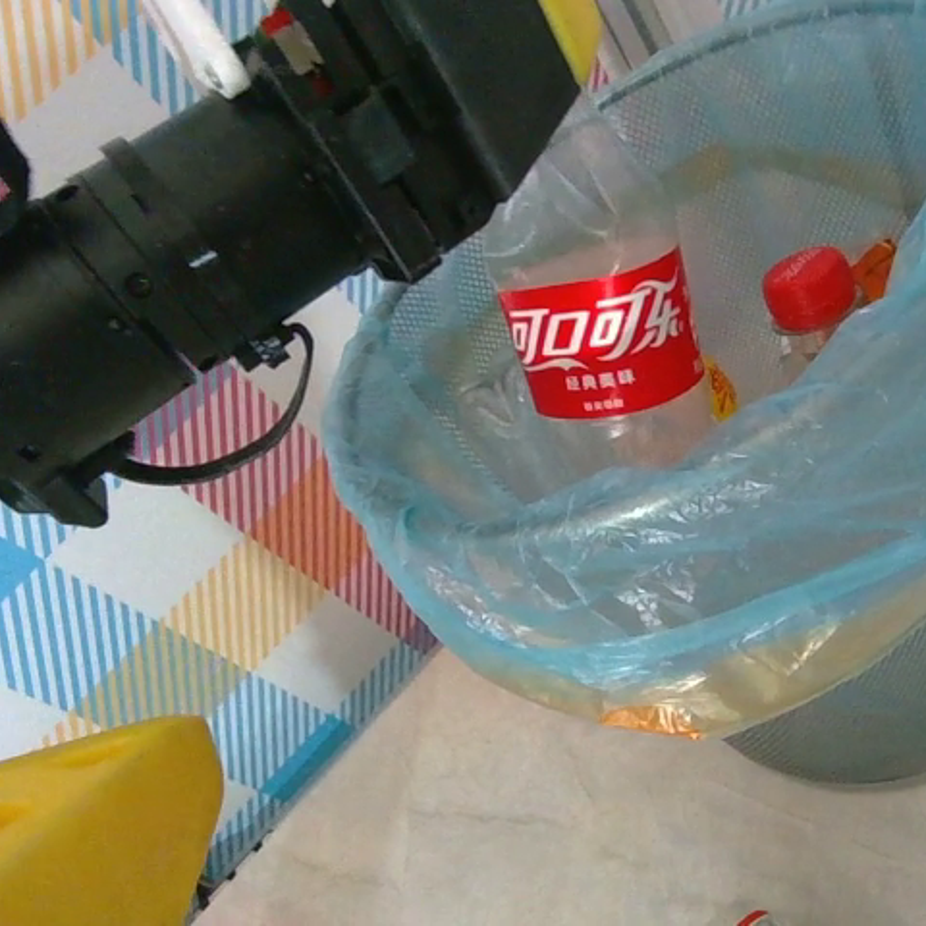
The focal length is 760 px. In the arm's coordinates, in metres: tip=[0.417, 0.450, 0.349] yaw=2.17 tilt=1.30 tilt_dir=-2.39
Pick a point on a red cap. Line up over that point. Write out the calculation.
Red cap: pixel (809, 288)
Going straight down, the gripper lands: below the image
Gap right in the image ≈ 0.048 m
Gap up in the image ≈ 0.194 m
Image right, in the arm's axes = (cos(yaw), sin(yaw)) = (cos(2.17), sin(2.17)) = (-0.564, 0.826)
Image up, in the arm's axes = (-sin(yaw), cos(yaw)) = (-0.826, -0.564)
Move = gap right × image right + gap up × image up = 0.048 × (-0.564, 0.826) + 0.194 × (-0.826, -0.564) = (-0.187, -0.070) m
Goal = tip + move = (0.417, 0.450) + (-0.187, -0.070) = (0.230, 0.380) m
Distance to move = √((-0.187)² + (-0.070)²) = 0.200 m
Lined up before the move (within 0.02 m)? 0.200 ≥ 0.02, so no
